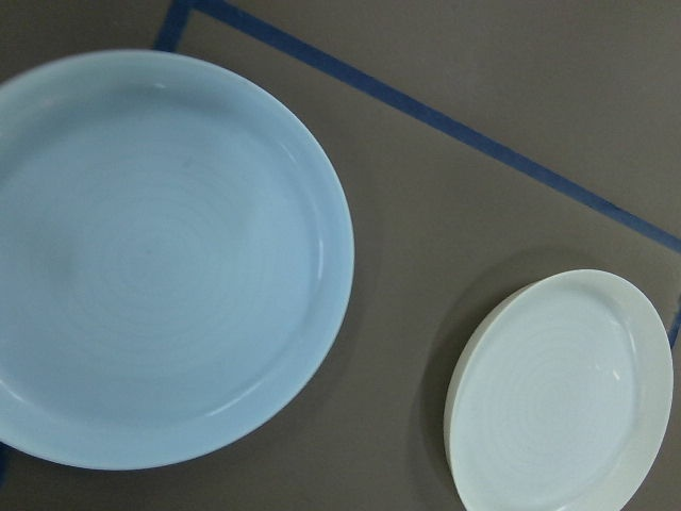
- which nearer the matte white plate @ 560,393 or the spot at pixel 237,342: spot at pixel 237,342
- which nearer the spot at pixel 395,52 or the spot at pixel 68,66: spot at pixel 68,66
